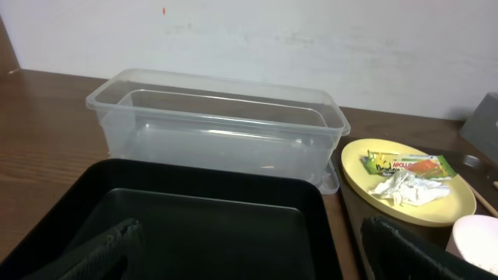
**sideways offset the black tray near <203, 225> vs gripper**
left: 2.1 in

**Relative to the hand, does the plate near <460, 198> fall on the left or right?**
right

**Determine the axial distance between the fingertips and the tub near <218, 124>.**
roughly 7.7 in

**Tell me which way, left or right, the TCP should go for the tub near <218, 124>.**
left

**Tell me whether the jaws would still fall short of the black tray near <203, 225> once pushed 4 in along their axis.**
yes

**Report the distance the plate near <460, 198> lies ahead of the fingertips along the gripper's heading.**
roughly 8.5 in

